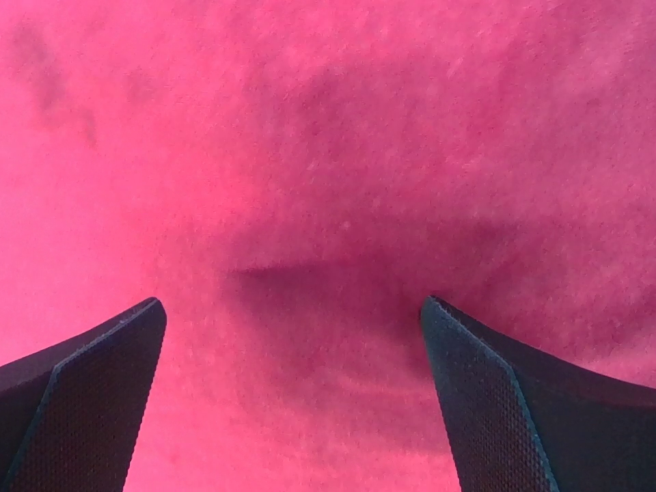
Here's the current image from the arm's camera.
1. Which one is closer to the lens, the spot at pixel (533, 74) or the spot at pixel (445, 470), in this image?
That's the spot at pixel (533, 74).
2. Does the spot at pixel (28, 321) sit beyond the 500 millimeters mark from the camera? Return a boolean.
False
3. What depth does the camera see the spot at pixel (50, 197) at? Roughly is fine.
Approximately 183 millimeters.
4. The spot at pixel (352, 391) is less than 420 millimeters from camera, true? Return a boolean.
True
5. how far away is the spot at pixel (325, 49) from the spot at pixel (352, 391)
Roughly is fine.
That's roughly 122 millimeters.
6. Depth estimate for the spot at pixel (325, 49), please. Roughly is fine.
Maybe 138 millimeters.
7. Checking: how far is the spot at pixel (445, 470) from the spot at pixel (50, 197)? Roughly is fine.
Roughly 197 millimeters in a straight line.
